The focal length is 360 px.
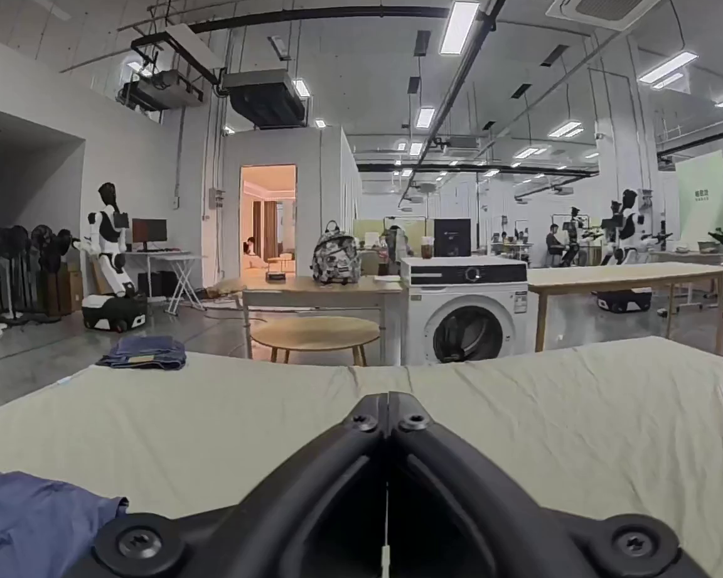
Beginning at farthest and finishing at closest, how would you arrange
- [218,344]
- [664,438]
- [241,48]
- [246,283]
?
[241,48] → [218,344] → [246,283] → [664,438]

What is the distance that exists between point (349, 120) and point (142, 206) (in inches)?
215.80

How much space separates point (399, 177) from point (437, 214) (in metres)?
1.30

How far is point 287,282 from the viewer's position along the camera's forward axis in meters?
1.96

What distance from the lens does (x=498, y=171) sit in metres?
7.75

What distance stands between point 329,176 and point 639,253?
17.447ft

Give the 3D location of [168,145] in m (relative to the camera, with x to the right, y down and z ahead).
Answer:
(-3.631, -2.535, 5.657)

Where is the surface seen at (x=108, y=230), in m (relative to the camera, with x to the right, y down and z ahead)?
(-2.677, -0.520, 3.154)

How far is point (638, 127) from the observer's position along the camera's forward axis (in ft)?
16.70

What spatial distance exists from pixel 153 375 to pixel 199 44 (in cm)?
437.1

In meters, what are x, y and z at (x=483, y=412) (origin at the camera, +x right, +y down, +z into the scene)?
(0.275, 0.292, 0.770)

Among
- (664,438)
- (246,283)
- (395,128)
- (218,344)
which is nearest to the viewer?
(664,438)

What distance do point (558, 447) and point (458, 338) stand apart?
1195mm

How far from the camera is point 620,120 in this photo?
5.21m

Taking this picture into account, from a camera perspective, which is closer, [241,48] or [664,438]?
[664,438]

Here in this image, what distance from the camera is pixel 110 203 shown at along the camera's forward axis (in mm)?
3162

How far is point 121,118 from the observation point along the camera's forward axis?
4.39m

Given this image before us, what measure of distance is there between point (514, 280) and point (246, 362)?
4.060 feet

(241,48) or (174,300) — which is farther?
(241,48)

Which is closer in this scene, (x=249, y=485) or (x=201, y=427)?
(x=249, y=485)

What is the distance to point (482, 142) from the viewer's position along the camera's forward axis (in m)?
8.14

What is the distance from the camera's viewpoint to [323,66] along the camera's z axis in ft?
25.10

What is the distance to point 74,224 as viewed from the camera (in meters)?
3.85
